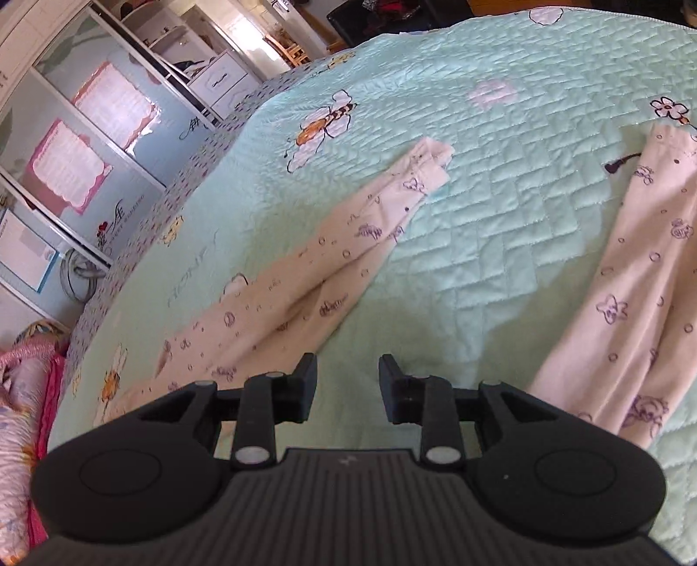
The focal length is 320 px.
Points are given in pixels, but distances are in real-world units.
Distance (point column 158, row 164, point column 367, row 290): 226 cm
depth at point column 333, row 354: 18 cm
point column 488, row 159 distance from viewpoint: 19 cm
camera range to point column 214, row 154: 87 cm
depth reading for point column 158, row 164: 184 cm
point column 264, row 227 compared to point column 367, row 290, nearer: point column 367, row 290
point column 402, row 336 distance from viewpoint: 16 cm
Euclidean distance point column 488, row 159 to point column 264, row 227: 23 cm
